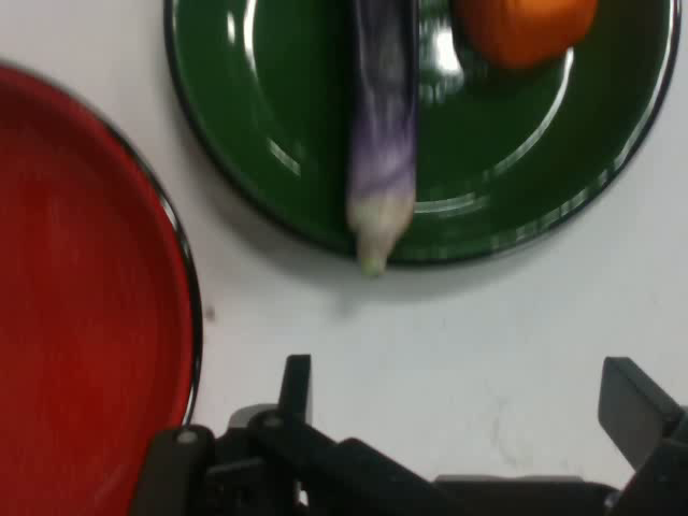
<question>How far does the camera sit from the red plate at x=87, y=324 in centimetres? Number only.</question>
<answer>30.5</answer>
<question>Distance of the orange fruit at x=527, y=26 from camera < 50cm?</question>
<answer>Yes.</answer>
<question>Tell me how far into the scene the eggplant at x=382, y=141 sits, measured from the camera. Report lengths in centimetres. Number only.</question>
<answer>26.6</answer>
<question>From where this photo was taken, how far away is the surface at x=584, y=346 in centimetres? Number only.</question>
<answer>30.7</answer>
